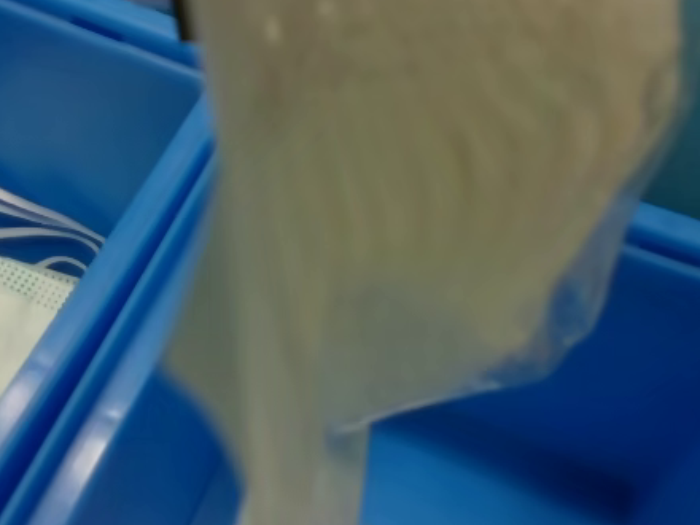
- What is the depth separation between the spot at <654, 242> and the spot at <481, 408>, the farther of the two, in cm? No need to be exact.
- Estimated 9 centimetres.
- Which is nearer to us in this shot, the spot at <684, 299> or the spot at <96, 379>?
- the spot at <96, 379>
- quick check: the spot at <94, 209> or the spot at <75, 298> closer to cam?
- The spot at <75, 298> is nearer.
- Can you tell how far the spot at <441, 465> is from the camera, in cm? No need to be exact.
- Around 32 centimetres.
